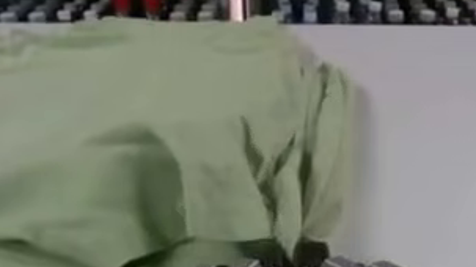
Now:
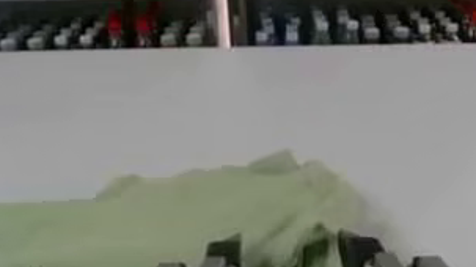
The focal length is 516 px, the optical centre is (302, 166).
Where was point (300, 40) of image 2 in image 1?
[319, 20]
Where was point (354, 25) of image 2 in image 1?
[376, 7]
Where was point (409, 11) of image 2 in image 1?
out of view
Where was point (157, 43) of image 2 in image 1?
[166, 19]
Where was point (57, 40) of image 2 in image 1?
[60, 14]
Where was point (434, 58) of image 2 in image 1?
out of view
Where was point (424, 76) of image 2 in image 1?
out of view
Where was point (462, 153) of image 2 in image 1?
out of view
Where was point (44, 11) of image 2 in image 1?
out of view
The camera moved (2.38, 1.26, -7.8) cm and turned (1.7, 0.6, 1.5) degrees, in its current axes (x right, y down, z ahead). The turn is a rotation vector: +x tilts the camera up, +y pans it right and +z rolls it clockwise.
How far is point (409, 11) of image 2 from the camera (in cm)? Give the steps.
Same point in image 1: out of view, so can't triangulate
Depth ≈ 153.8 cm
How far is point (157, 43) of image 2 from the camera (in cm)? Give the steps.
Same point in image 1: (166, 19)
Lens distortion: small
Without the rotation = (166, 19) rotated by (-1.7, -0.6, -1.5) degrees = (158, 39)
Parallax in y = 39 - 43 = -4 px, too small to triangulate
Depth ≈ 139.9 cm
